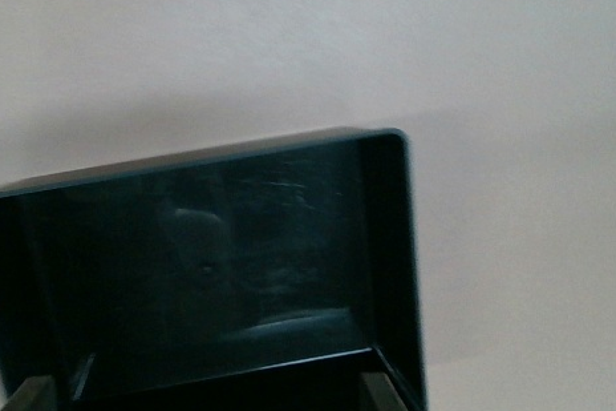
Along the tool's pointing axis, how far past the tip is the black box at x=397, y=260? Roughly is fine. 25 centimetres.
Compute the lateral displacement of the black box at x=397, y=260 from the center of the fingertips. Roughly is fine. Right by 14 centimetres.
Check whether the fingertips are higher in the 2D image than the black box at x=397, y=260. No.
